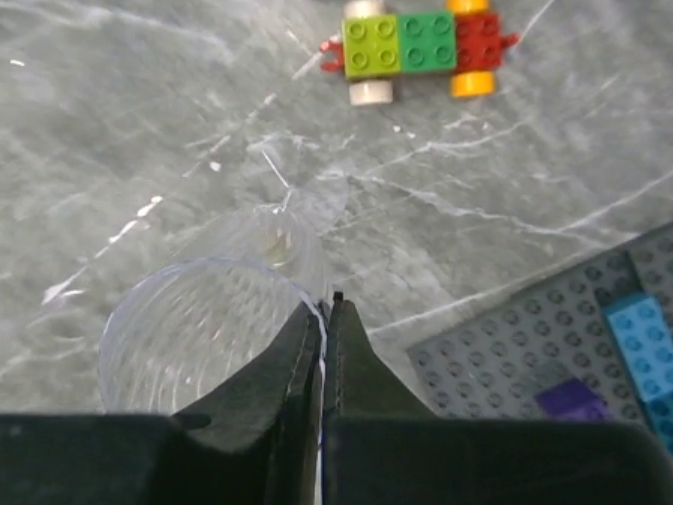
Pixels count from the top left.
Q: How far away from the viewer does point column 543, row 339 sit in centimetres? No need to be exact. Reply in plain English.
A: 39 cm or so.
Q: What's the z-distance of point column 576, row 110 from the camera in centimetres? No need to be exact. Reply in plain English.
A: 38 cm.
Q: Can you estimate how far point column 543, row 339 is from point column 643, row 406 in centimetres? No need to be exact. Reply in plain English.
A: Approximately 8 cm.
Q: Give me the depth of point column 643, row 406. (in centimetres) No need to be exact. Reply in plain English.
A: Its depth is about 39 cm.
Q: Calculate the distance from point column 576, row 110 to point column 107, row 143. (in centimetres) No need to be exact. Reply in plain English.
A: 31 cm
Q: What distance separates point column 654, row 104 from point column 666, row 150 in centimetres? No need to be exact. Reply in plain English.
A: Close to 3 cm.
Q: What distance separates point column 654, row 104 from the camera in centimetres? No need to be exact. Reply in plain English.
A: Depth: 38 cm.
